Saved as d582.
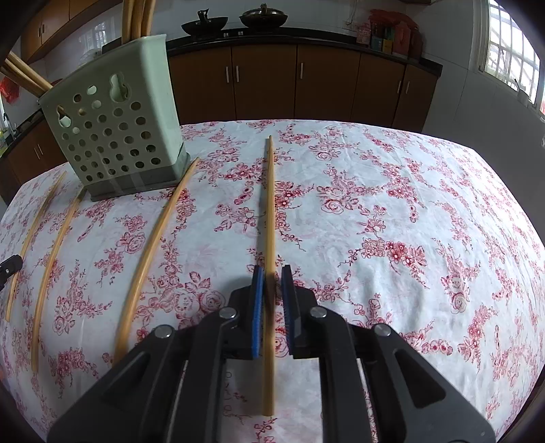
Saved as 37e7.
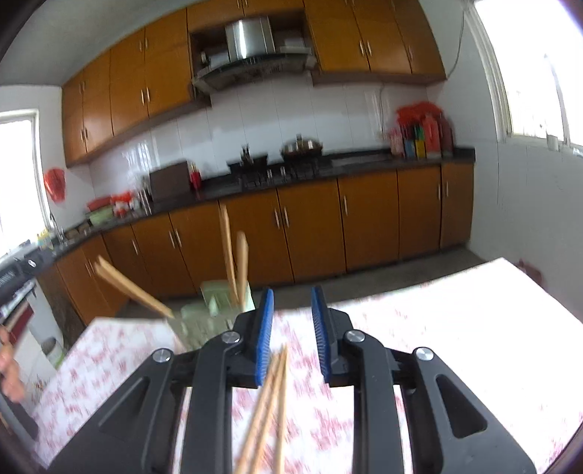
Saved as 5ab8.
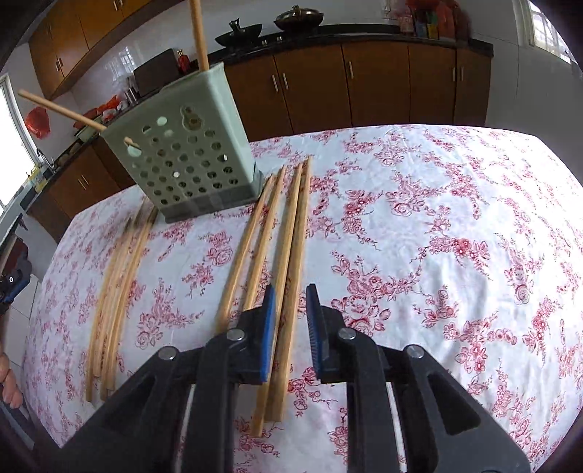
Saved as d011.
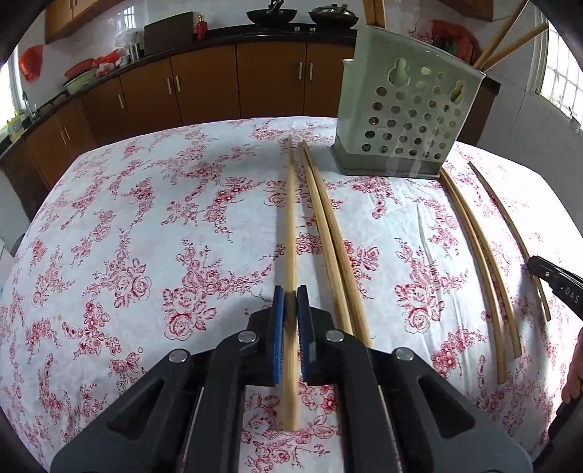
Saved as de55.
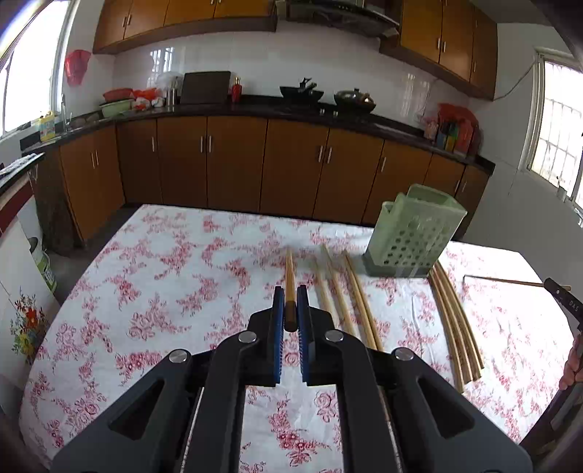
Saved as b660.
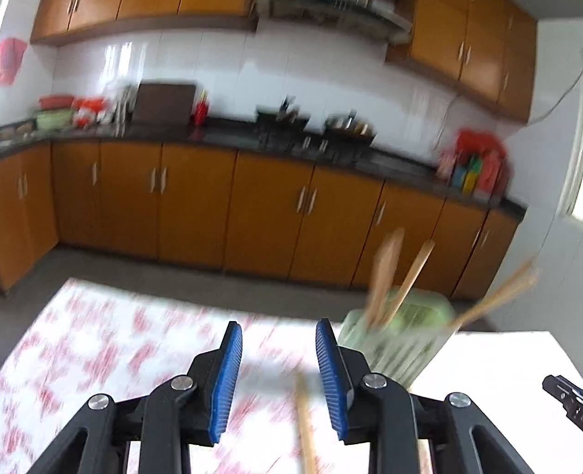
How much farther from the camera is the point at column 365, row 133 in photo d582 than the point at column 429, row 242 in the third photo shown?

4.5 inches

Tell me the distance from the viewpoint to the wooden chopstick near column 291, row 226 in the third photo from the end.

About 6.3 inches

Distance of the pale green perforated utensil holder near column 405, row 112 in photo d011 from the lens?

About 6.1 inches

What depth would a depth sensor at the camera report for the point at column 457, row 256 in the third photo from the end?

About 5.8 inches

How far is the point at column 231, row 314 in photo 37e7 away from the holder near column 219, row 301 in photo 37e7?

About 2.8 inches

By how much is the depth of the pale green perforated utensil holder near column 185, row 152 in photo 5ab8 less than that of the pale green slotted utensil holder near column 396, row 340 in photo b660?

3.7 inches

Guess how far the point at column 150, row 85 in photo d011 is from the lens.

About 35.2 inches

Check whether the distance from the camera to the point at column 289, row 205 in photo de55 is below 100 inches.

Yes

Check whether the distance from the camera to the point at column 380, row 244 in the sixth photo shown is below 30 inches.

No

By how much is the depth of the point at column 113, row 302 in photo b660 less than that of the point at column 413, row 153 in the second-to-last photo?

36.1 inches

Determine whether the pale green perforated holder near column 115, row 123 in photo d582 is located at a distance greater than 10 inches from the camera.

No

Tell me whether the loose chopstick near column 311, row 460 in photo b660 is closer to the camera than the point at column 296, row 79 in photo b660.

Yes

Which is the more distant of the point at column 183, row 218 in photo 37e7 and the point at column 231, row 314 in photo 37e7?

The point at column 183, row 218 in photo 37e7

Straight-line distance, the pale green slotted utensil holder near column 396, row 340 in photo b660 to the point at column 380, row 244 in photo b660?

About 52.4 inches

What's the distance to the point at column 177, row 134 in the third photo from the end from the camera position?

About 10.1 inches

